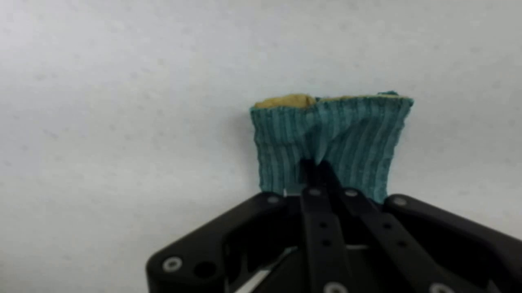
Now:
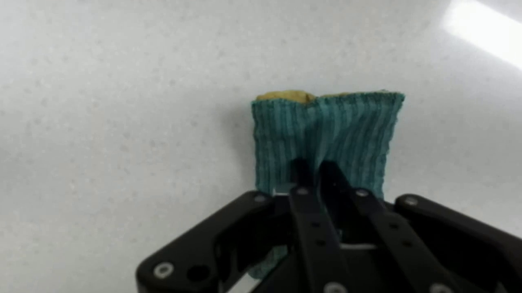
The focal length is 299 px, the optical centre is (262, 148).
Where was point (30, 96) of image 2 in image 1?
[146, 112]
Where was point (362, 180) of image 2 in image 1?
moved
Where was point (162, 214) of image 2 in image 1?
hidden
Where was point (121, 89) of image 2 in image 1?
[228, 73]
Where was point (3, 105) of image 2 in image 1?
[126, 130]
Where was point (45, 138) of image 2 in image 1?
[175, 147]
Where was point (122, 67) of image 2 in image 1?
[222, 49]
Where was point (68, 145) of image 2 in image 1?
[198, 146]
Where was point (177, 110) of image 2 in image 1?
[291, 73]
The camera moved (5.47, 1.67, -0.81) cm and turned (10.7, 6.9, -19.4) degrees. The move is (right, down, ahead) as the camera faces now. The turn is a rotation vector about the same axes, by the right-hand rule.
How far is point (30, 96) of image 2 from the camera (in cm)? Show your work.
Same point in image 1: (146, 112)
Lens distortion: small
Without the rotation = (146, 112) rotated by (-10.7, -6.9, 19.4) degrees = (116, 123)
Disparity in x = 116 - 30 = 86 px
Pixels from centre = 116 - 262 = -146 px
Depth = (focal length * move right - pixels from centre * move ahead) / disparity = (299 * 5.47 - (-146) * (-0.81)) / 86 = (1635.53 - 118.26) / 86 = 1517.27 / 86 = 17.6 cm
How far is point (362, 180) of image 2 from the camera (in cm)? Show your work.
Same point in image 1: it moved, so can't triangulate
Estimated depth: about 16.8 cm
